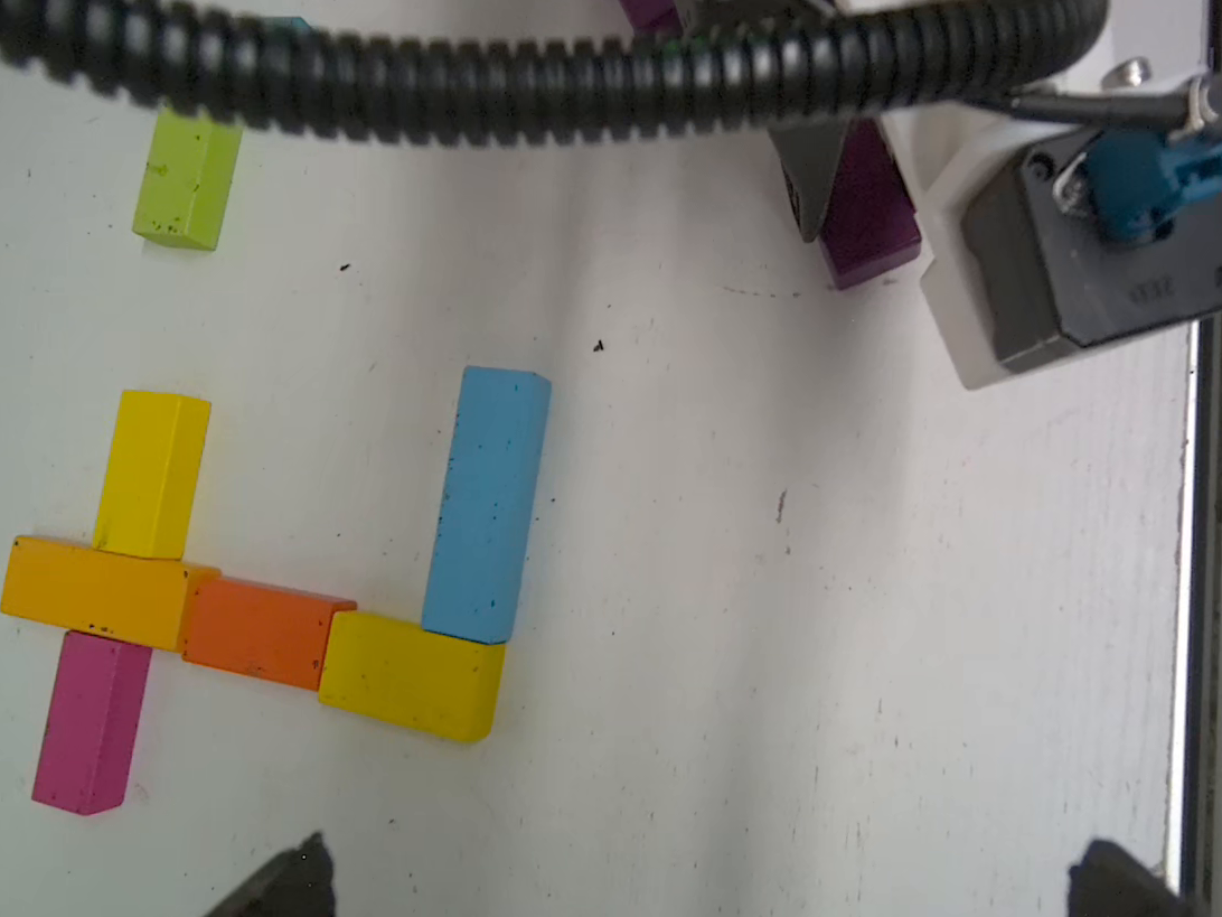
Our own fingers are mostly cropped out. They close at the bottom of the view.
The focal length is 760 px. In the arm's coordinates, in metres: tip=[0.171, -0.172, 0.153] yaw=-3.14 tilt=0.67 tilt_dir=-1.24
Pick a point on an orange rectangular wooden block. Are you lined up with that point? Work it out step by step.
Orange rectangular wooden block: pixel (265, 633)
Going straight down, the gripper lands at: (817, 704)
Offset right in the image ≈ -0.194 m
Offset up in the image ≈ 0.018 m
Image right, in the arm's axes = (cos(yaw), sin(yaw)) = (cos(-3.14), sin(-3.14)) = (-1.000, -0.002)
Image up, in the arm's axes = (-sin(yaw), cos(yaw)) = (0.002, -1.000)
Move = offset right × image right + offset up × image up = -0.194 × (-1.000, -0.002) + 0.018 × (0.002, -1.000) = (0.194, -0.018) m
New position = tip + move = (0.171, -0.172) + (0.194, -0.018) = (0.365, -0.190) m
Length of the move = √(0.194² + (-0.018)²) = 0.195 m
Lined up (within 0.02 m)? 0.195 ≥ 0.02, so no
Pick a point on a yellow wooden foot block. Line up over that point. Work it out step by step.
Yellow wooden foot block: pixel (412, 675)
Going straight down, the gripper lands at: (817, 704)
Offset right in the image ≈ -0.133 m
Offset up in the image ≈ 0.006 m
Image right, in the arm's axes = (cos(yaw), sin(yaw)) = (cos(-3.14), sin(-3.14)) = (-1.000, -0.002)
Image up, in the arm's axes = (-sin(yaw), cos(yaw)) = (0.002, -1.000)
Move = offset right × image right + offset up × image up = -0.133 × (-1.000, -0.002) + 0.006 × (0.002, -1.000) = (0.133, -0.006) m
New position = tip + move = (0.171, -0.172) + (0.133, -0.006) = (0.304, -0.178) m
Length of the move = √(0.133² + (-0.006)²) = 0.133 m
Lined up to begin with (within 0.02 m)? 0.133 ≥ 0.02, so no
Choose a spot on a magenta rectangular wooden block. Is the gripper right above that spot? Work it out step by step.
Magenta rectangular wooden block: pixel (93, 719)
Going straight down, the gripper lands at: (817, 704)
Offset right in the image ≈ -0.268 m
Offset up in the image ≈ -0.013 m
Image right, in the arm's axes = (cos(yaw), sin(yaw)) = (cos(-3.14), sin(-3.14)) = (-1.000, -0.002)
Image up, in the arm's axes = (-sin(yaw), cos(yaw)) = (0.002, -1.000)
Move = offset right × image right + offset up × image up = -0.268 × (-1.000, -0.002) + (-0.013) × (0.002, -1.000) = (0.268, 0.014) m
New position = tip + move = (0.171, -0.172) + (0.268, 0.014) = (0.439, -0.158) m
Length of the move = √(0.268² + 0.014²) = 0.268 m
Lined up (within 0.02 m)? 0.268 ≥ 0.02, so no
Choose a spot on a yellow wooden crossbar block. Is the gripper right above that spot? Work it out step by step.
Yellow wooden crossbar block: pixel (157, 475)
Going straight down, the gripper lands at: (817, 704)
Offset right in the image ≈ -0.249 m
Offset up in the image ≈ 0.073 m
Image right, in the arm's axes = (cos(yaw), sin(yaw)) = (cos(-3.14), sin(-3.14)) = (-1.000, -0.002)
Image up, in the arm's axes = (-sin(yaw), cos(yaw)) = (0.002, -1.000)
Move = offset right × image right + offset up × image up = -0.249 × (-1.000, -0.002) + 0.073 × (0.002, -1.000) = (0.249, -0.073) m
New position = tip + move = (0.171, -0.172) + (0.249, -0.073) = (0.420, -0.245) m
Length of the move = √(0.249² + (-0.073)²) = 0.259 m
Lined up (within 0.02 m)? 0.259 ≥ 0.02, so no
